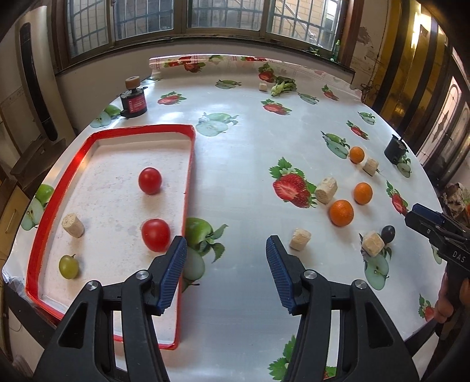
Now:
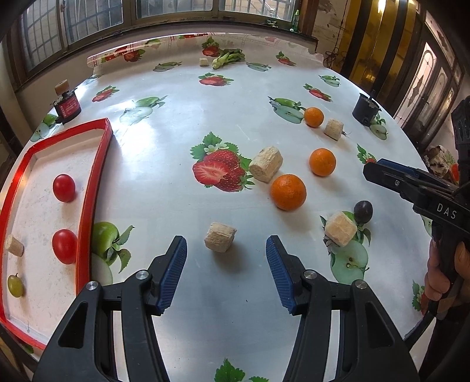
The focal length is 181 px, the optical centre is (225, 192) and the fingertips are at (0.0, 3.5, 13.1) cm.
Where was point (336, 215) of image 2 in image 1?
[371, 233]
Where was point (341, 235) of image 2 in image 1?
[373, 247]
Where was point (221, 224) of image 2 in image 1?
[303, 229]
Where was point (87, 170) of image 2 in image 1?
[171, 169]
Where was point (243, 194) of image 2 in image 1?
[310, 210]
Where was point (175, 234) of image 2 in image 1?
[271, 234]
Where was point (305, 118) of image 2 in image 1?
[350, 155]
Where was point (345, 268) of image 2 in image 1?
[373, 273]
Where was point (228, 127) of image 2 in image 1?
[295, 155]
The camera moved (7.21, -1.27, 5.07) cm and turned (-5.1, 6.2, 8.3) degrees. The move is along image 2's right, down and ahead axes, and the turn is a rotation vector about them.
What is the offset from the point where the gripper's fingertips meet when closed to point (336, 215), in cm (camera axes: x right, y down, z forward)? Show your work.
Match in image 1: (371, 233)
Lens distortion: too large to triangulate
Estimated depth ≈ 15.4 cm
Right of the camera ≈ 10.9 cm
Down from the camera ≈ 2.3 cm
From the fingertips = (right, down, depth) - fingertips = (10.9, 2.3, 15.4) - (0.0, 3.5, 13.1) = (10.9, -1.2, 2.3) cm
If I closed now, would that point be between the fingertips? no
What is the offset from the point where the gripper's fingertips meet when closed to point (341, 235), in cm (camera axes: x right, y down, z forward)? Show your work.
Match in image 1: (373, 247)
Lens distortion: too large to triangulate
Estimated depth ≈ 14.6 cm
Right of the camera ≈ 11.2 cm
Down from the camera ≈ 4.2 cm
From the fingertips = (right, down, depth) - fingertips = (11.2, 4.2, 14.6) - (0.0, 3.5, 13.1) = (11.2, 0.7, 1.5) cm
If I closed now, would that point be between the fingertips? no
